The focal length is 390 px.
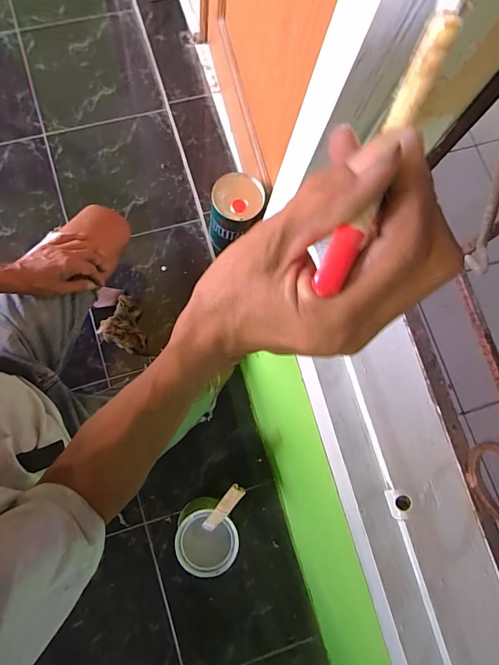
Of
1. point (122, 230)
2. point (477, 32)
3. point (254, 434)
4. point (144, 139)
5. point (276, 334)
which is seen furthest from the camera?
point (144, 139)

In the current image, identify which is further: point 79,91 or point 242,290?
point 79,91

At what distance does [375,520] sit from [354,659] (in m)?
0.510

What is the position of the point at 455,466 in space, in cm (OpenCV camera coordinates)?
(21.1, 14.2, 41.2)

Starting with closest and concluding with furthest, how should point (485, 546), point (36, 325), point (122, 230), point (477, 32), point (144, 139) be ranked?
point (477, 32)
point (485, 546)
point (36, 325)
point (122, 230)
point (144, 139)

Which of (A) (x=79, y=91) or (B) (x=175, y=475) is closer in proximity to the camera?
(B) (x=175, y=475)

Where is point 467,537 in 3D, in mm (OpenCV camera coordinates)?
(216, 208, 394)

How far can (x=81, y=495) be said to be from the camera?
29.1cm

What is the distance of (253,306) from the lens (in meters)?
0.174

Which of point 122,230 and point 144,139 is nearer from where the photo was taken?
point 122,230

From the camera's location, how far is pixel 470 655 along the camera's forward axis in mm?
368

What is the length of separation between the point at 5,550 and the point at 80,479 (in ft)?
0.232

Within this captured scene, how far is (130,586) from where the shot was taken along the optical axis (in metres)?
0.692

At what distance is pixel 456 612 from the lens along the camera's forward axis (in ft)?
1.231

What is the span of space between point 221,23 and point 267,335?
95.5 centimetres

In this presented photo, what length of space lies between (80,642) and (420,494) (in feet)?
2.184

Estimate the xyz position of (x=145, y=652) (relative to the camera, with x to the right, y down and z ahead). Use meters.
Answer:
(-0.186, 0.572, 0.634)

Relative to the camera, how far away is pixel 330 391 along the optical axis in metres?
0.420

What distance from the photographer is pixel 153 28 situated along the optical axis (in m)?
0.996

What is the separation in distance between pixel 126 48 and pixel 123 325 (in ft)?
2.398

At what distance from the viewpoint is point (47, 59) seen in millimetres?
939

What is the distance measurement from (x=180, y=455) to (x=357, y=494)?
1.474ft

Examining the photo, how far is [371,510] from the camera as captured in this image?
0.397 meters
